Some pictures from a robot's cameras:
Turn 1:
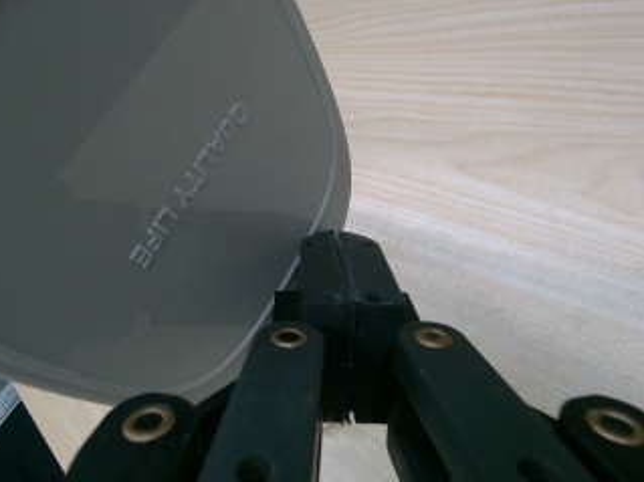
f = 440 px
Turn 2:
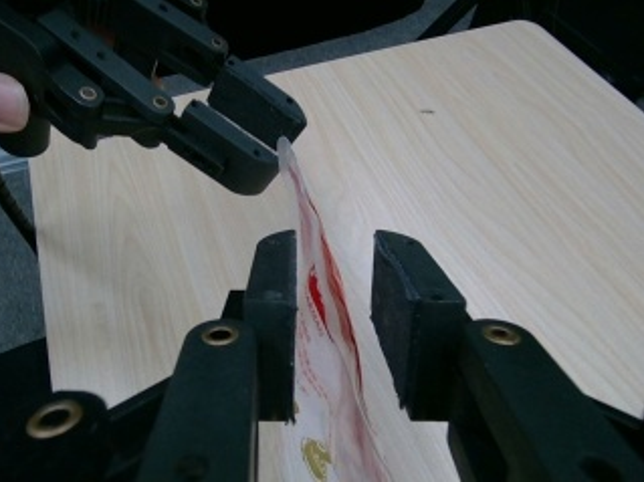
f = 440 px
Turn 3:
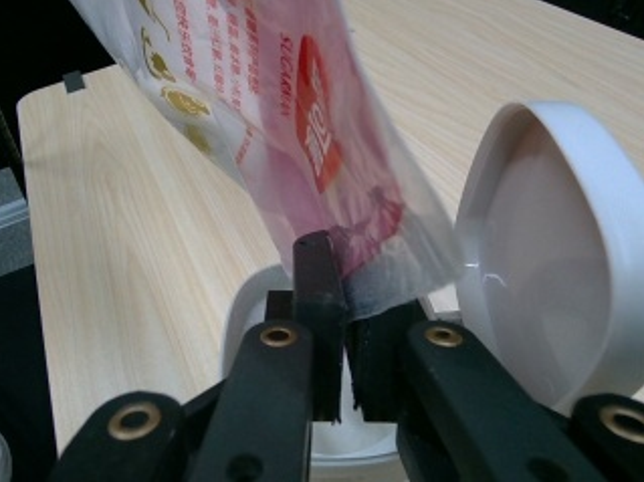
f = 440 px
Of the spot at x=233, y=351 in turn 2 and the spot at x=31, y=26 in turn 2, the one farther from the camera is the spot at x=31, y=26 in turn 2.
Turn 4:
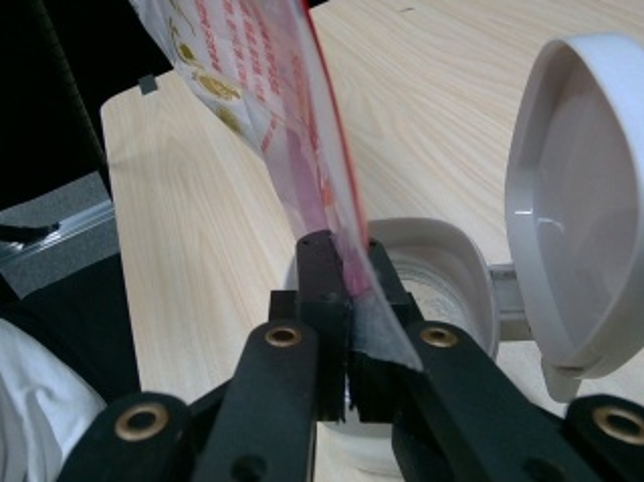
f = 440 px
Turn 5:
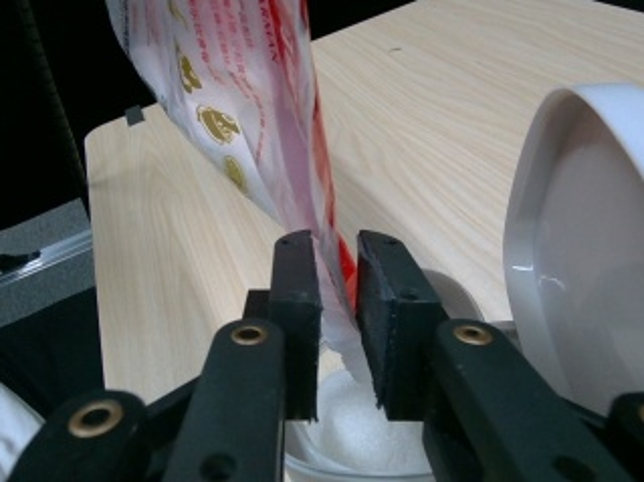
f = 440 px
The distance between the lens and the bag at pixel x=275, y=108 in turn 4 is 11.6 centimetres.
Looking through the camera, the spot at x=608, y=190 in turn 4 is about 10.5 centimetres away.
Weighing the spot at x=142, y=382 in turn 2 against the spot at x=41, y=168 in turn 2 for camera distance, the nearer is the spot at x=142, y=382 in turn 2.
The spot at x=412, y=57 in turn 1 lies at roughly 28.8 centimetres from the camera.
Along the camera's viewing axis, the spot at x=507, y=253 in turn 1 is 19.3 centimetres out.
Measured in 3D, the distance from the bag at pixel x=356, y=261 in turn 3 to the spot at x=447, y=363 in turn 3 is 3.2 centimetres.
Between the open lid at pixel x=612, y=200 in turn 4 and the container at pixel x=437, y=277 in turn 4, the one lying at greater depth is the container.
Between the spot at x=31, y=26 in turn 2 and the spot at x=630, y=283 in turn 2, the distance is 41.3 centimetres.
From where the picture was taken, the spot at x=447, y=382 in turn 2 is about 8.2 centimetres away.
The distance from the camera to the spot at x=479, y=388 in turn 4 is 6.2 centimetres.
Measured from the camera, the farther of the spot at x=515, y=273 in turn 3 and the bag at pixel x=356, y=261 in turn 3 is the spot at x=515, y=273 in turn 3.
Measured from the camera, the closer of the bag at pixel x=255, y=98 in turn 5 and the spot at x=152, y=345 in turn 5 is the bag at pixel x=255, y=98 in turn 5.
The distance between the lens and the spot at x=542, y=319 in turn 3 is 11.3 centimetres.
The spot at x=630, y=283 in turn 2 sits 35.5 centimetres from the camera.
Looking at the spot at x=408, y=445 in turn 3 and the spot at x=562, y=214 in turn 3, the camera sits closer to the spot at x=408, y=445 in turn 3.
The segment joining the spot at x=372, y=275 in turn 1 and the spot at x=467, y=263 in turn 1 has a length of 12.1 centimetres.
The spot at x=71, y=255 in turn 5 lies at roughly 129.4 centimetres from the camera.
